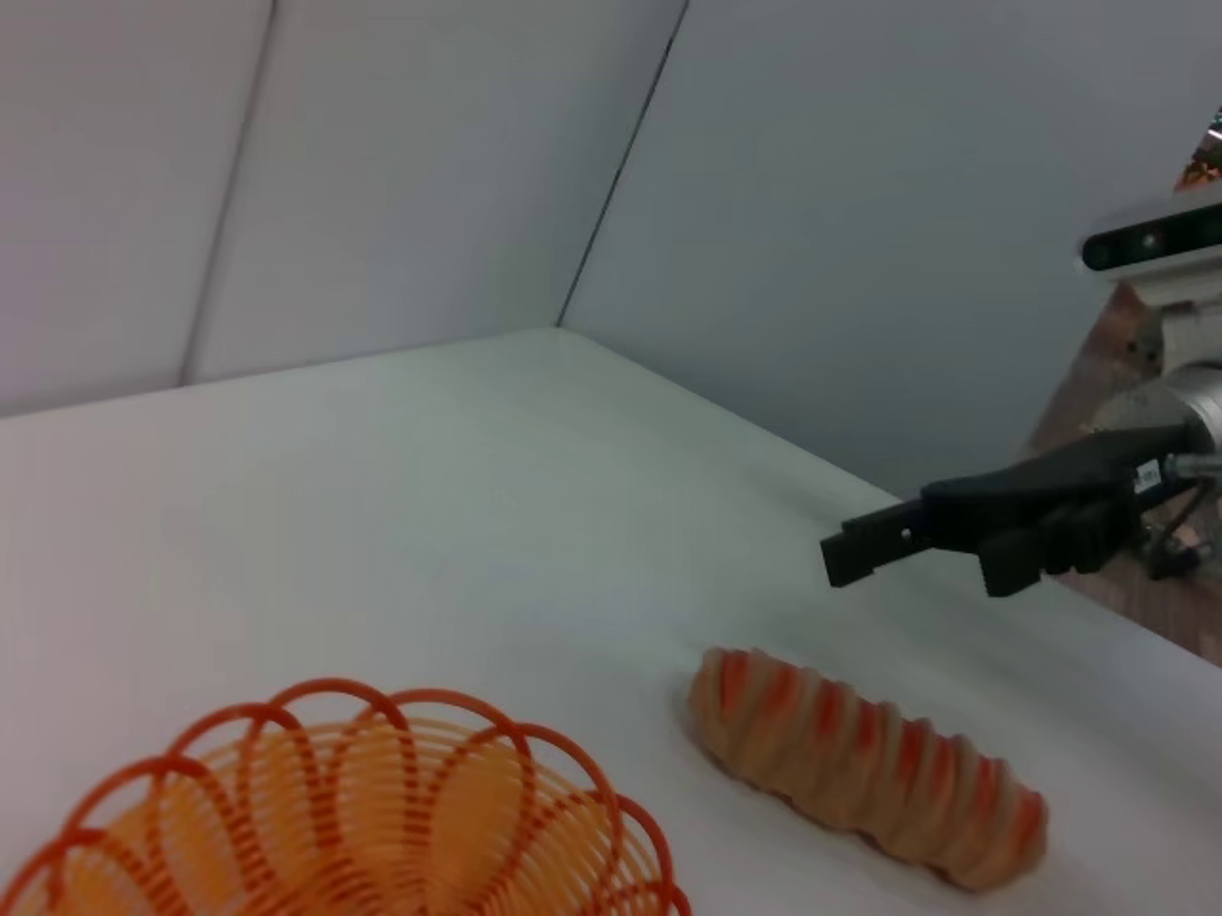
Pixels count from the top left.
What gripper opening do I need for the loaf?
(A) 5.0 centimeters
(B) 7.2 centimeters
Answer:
A
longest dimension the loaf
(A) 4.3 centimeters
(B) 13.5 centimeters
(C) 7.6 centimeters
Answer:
B
